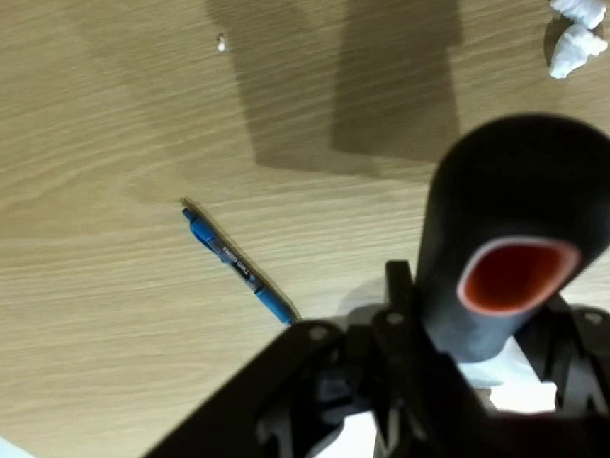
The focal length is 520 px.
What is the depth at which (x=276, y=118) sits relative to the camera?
0.368m

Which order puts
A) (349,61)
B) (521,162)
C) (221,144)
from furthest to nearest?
1. (221,144)
2. (349,61)
3. (521,162)

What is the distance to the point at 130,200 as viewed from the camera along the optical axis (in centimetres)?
42.4

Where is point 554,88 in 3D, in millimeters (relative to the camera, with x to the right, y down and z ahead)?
(161, -92, 324)

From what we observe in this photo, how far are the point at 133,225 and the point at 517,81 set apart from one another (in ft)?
1.017

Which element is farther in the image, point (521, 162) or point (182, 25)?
point (182, 25)

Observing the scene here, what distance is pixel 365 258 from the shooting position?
417 mm

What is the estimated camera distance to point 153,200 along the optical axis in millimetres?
421

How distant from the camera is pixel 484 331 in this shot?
124 mm

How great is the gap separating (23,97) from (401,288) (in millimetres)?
351

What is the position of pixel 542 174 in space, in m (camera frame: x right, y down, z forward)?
(0.040, -0.009, 0.083)

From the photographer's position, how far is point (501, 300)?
10.9 cm

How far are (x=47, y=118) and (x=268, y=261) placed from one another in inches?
7.48

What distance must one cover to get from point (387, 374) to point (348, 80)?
0.893 ft

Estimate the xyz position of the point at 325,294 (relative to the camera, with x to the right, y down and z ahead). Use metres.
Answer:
(0.018, 0.056, 0.443)

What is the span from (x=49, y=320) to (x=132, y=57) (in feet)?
0.906

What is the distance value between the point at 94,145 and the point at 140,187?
4.3 centimetres

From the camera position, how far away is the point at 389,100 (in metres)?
0.346

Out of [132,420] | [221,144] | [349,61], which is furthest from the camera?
[132,420]

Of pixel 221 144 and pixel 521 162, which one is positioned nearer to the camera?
pixel 521 162

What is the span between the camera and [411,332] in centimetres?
11.8

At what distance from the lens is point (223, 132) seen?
1.247ft
